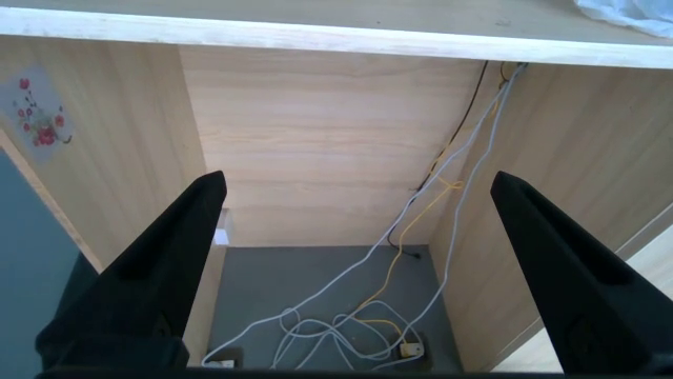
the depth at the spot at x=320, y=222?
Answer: Around 1.138 meters.
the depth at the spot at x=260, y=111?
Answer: Around 0.825 meters.
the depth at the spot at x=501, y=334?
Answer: Around 0.867 meters.
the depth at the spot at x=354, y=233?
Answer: Around 1.199 meters.
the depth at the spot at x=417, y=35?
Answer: Around 0.239 meters.
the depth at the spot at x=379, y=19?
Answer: Around 0.249 meters.
